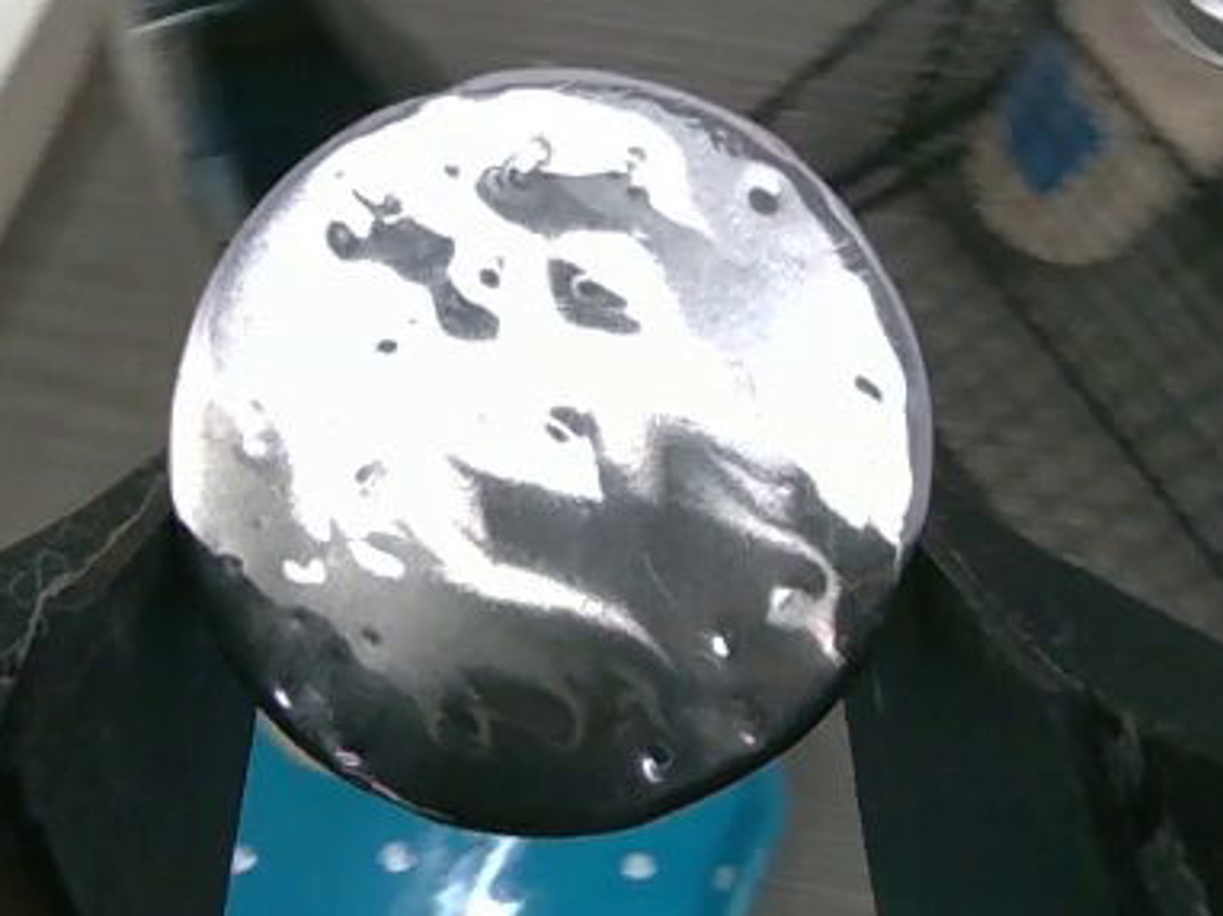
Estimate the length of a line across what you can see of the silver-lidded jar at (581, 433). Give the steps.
Physical size ~ 5.5 cm
Edges: (219, 615), (889, 280)
Apparent size = sqrt((889 - 219)**2 + (615 - 280)**2) = 749 px
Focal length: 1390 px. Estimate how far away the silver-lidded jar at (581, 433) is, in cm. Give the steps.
Distance = focal length * physical size / apparent size = 1390 * 5.5 / 749 = 10.2 cm
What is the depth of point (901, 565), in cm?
10.2
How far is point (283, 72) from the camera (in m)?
0.295
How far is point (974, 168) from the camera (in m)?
0.422
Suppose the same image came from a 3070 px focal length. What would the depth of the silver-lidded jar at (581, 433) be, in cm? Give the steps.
Distance = focal length * physical size / apparent size = 3070 * 5.5 / 749 = 22.5 cm
